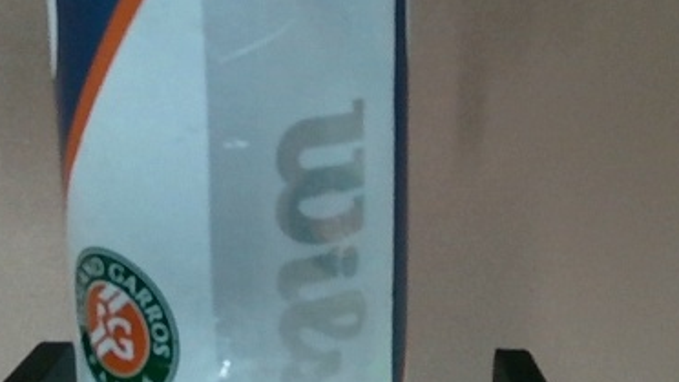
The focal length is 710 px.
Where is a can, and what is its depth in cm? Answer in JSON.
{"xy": [227, 169], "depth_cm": 11.9}
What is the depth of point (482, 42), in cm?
19.9
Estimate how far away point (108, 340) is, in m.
0.131
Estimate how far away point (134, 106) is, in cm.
11.9
